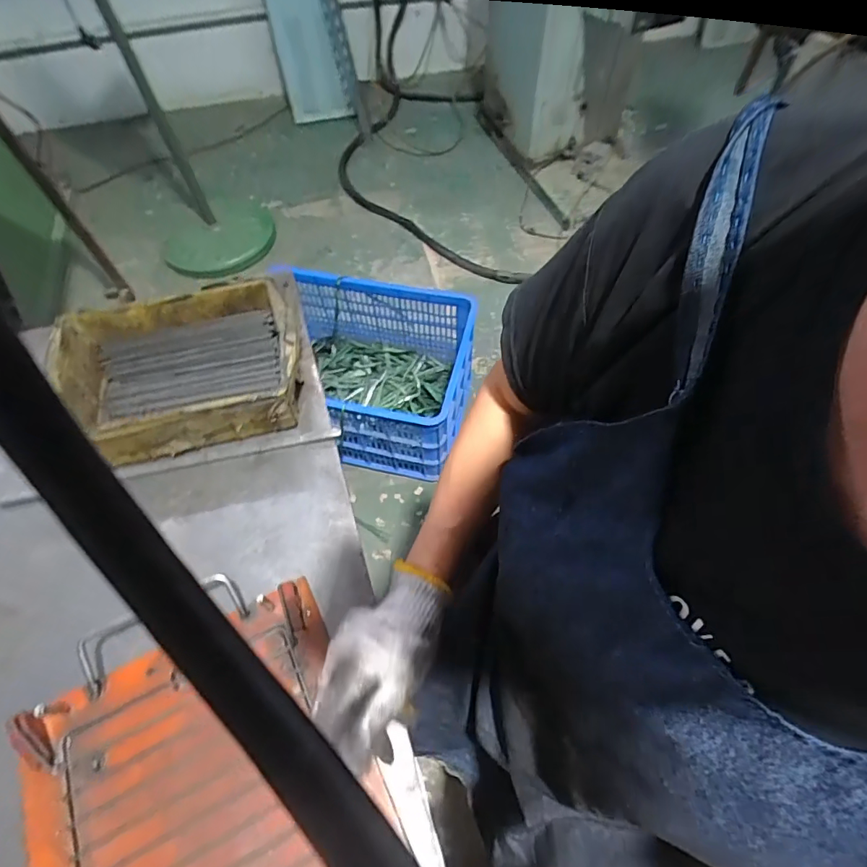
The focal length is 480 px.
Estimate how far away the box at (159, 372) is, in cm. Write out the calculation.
Edge pixels: (48, 379), (300, 332)
True size ≈ 29.4 cm
Size in pixels = sqrt((300 - 48)^2 + (379 - 332)^2) = 256 px
Depth = focal length * true size / size in pixels = 480 * 29.4 / 256 = 55.1 cm
